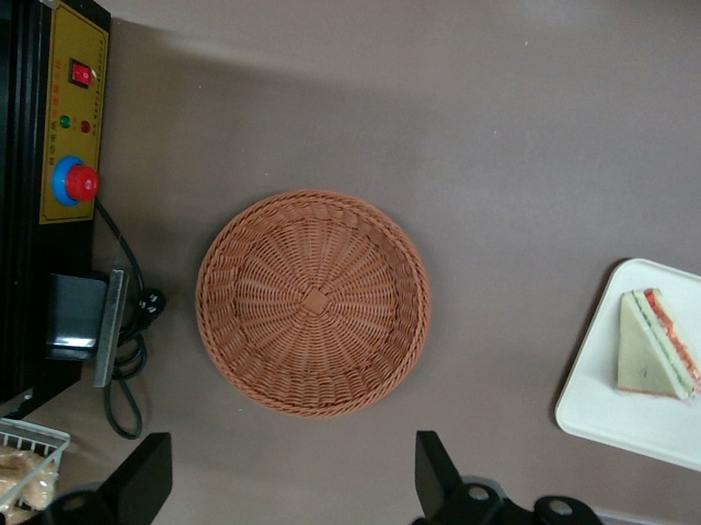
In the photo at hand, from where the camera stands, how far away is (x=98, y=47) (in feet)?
1.589

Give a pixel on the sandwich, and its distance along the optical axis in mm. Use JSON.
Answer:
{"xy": [654, 347], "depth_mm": 534}

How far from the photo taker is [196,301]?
0.531 meters

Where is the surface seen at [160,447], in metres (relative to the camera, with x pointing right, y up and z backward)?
(-0.060, -0.056, -0.132)

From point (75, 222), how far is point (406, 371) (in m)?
0.443

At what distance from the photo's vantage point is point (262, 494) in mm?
627

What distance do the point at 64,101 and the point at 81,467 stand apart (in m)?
0.511

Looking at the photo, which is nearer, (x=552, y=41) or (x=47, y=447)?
(x=552, y=41)

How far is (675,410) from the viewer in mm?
603

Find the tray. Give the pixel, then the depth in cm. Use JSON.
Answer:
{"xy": [612, 409], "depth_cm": 60.2}

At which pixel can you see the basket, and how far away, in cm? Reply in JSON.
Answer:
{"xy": [313, 303], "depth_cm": 56.3}

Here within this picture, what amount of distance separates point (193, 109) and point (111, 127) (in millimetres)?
109

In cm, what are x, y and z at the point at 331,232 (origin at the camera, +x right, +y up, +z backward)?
(-2.9, 4.6, -54.6)

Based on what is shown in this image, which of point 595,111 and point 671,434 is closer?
point 595,111

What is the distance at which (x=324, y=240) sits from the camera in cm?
54.9

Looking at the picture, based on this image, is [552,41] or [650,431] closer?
[552,41]

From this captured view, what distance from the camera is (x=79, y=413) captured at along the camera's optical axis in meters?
0.607

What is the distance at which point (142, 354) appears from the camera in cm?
58.2

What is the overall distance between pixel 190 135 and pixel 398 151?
27.0 cm

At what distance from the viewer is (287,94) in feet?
1.768
